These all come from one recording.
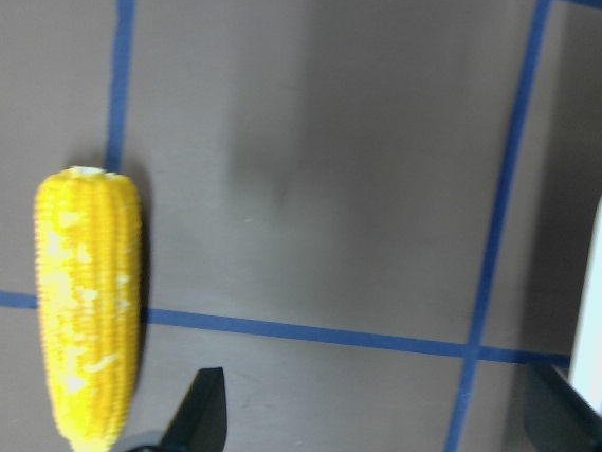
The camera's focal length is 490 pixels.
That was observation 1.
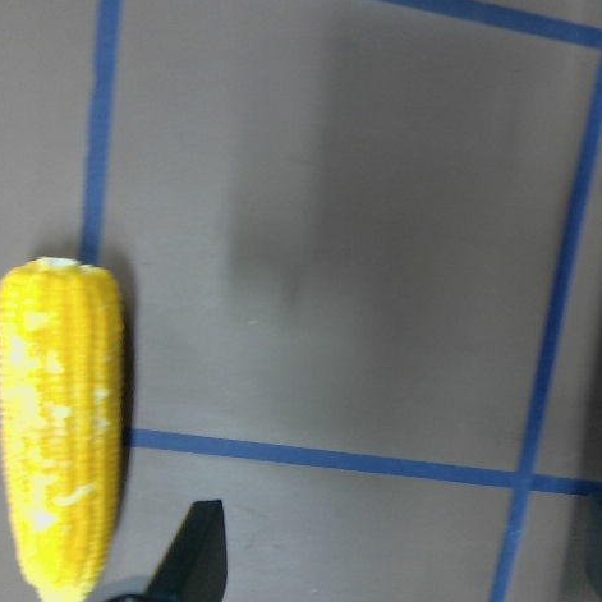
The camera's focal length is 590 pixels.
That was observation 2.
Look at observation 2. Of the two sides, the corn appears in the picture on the left.
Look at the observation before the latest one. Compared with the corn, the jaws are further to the right in the image.
